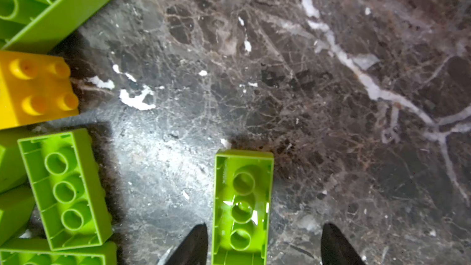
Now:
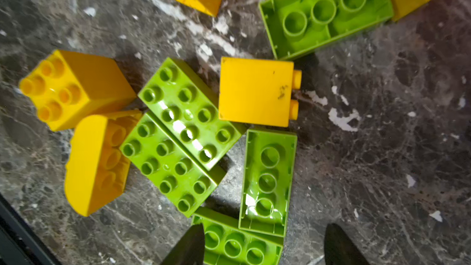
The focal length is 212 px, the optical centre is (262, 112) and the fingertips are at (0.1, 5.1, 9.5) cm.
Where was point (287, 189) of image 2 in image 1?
[94, 192]
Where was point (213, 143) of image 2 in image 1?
out of view
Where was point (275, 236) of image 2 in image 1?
[94, 247]
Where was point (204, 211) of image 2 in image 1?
[20, 242]
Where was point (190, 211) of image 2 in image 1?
out of view
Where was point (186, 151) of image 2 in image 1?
out of view
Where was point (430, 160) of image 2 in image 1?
[238, 116]
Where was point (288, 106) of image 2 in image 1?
[11, 101]
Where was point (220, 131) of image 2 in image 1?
out of view
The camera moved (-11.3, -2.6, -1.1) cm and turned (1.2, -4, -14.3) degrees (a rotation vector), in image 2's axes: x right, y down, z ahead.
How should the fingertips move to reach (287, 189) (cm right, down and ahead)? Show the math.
In image 1: (94, 192)
Lens distortion: small
Corrected for the turn = (94, 192) rotated by (-1.2, 4, 14.3) degrees = (102, 152)
Parallax in x = 102 - 287 = -185 px
Pixels from centre = 102 - 262 = -160 px
Depth = (focal length · move right - pixels from centre · move ahead) / parallax = (212 · (-11.3) - (-160) · (-1.1)) / (-185) = (-2395.6 - 176) / (-185) = -2571.6 / (-185) = 13.9 cm
Right of the camera ≈ 1.7 cm
Down from the camera ≈ 4.7 cm
From the fingertips = (right, down, depth) - fingertips = (1.7, 4.7, 13.9) - (0.1, 5.1, 9.5) = (1.6, -0.4, 4.4) cm
Would closing now pinch that exact spot? no
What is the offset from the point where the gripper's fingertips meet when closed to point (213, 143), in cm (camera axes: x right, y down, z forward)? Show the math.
In image 1: out of view, so can't triangulate
Estimated depth ≈ 13.1 cm
Right of the camera = (x - centre x) · depth / focal length = (213 - 262) · 13.1 / 212 = -3.0 cm
Down from the camera = (y - centre y) · depth / focal length = (143 - 112) · 13.1 / 212 = 1.9 cm
From the fingertips = (right, down, depth) - fingertips = (-3.0, 1.9, 13.1) - (0.1, 5.1, 9.5) = (-3.1, -3.2, 3.6) cm
Would closing now pinch that exact spot? no
